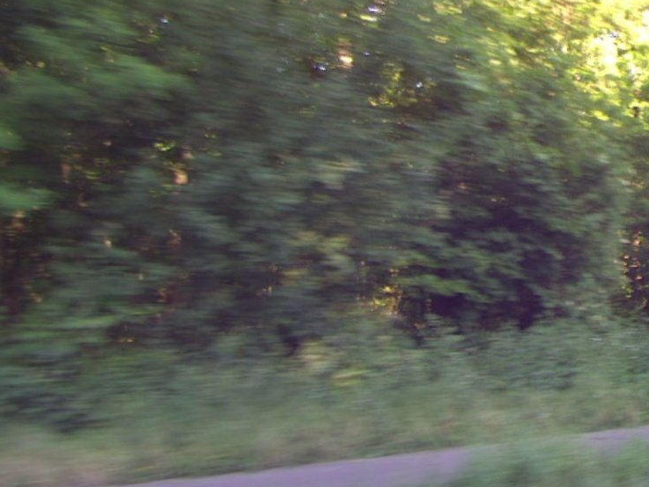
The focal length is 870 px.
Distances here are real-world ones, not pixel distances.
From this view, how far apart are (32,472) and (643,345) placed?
9.27 metres

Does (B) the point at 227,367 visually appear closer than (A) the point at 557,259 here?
Yes

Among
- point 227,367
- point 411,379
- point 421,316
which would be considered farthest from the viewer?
point 421,316

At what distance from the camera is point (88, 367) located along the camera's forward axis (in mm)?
9524

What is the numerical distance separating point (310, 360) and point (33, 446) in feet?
10.1

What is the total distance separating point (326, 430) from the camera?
9508 mm

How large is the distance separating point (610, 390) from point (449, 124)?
4545 millimetres

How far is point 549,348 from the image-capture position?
11.9 metres

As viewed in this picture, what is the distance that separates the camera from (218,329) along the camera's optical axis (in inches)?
416

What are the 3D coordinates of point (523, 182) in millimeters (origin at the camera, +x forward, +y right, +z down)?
(12724, 2940, -892)

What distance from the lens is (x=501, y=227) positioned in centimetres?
1314

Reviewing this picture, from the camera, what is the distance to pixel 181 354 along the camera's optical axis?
10607 mm

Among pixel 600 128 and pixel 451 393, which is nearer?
pixel 451 393

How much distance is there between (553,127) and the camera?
42.3 feet

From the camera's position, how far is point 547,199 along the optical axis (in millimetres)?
13019

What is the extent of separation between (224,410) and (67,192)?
14.1 ft

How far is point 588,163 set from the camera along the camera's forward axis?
45.3ft

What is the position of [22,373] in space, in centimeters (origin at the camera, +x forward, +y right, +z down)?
(899, -281, 121)

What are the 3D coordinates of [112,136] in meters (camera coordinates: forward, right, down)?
(11.80, -2.56, -1.26)

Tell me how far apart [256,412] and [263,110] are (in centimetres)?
333

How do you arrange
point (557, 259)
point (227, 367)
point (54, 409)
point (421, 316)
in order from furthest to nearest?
1. point (557, 259)
2. point (421, 316)
3. point (227, 367)
4. point (54, 409)

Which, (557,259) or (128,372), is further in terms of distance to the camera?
(557,259)

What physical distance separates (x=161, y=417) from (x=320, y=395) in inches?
65.9
